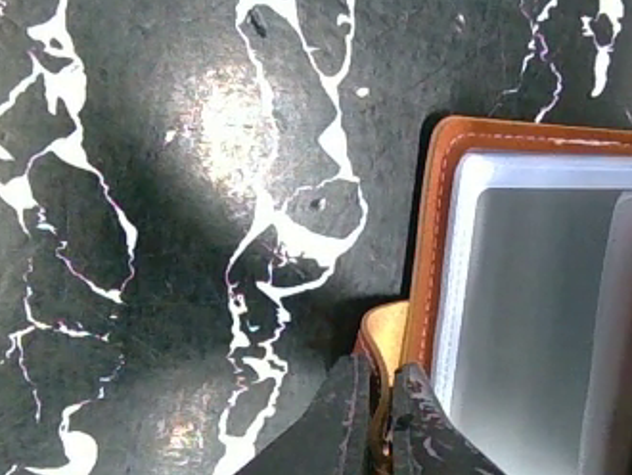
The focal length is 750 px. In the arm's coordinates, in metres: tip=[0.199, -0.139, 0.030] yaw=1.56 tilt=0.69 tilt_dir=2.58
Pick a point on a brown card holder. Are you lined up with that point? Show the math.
Brown card holder: at (456, 136)
Spot straight below the gripper: (342, 338)
Error right in the image: about 0.025 m
Error up in the image: about 0.044 m
Image right, in the arm's axes = (cos(yaw), sin(yaw)) = (cos(1.56), sin(1.56)) = (0.011, 1.000)
Image up, in the arm's axes = (-sin(yaw), cos(yaw)) = (-1.000, 0.011)
Move = error right * image right + error up * image up = 0.025 * (0.011, 1.000) + 0.044 * (-1.000, 0.011) = (-0.044, 0.025) m
New position = tip + move = (0.199, -0.139) + (-0.044, 0.025) = (0.155, -0.114) m
Distance to move = sqrt((-0.044)^2 + 0.025^2) = 0.051 m
Lined up (within 0.02 m)? 0.051 >= 0.02, so no
